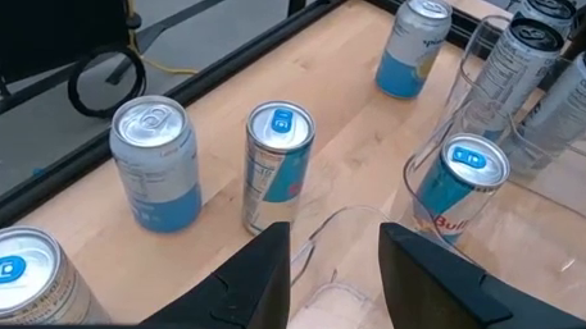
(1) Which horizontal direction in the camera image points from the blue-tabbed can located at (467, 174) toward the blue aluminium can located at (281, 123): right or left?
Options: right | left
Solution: left
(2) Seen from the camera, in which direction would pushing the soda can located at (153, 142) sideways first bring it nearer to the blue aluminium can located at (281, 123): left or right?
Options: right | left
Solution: right
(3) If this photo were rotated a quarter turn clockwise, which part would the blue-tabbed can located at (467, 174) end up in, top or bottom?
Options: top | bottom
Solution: bottom
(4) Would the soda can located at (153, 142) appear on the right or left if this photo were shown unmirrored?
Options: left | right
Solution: left
